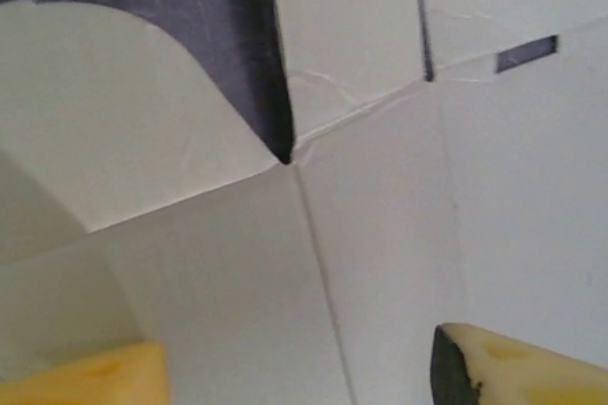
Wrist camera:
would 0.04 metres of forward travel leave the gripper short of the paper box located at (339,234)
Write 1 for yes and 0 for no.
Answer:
0
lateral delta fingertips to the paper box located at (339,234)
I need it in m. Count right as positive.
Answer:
0.009
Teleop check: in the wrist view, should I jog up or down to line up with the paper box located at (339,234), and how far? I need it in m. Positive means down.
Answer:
-0.007
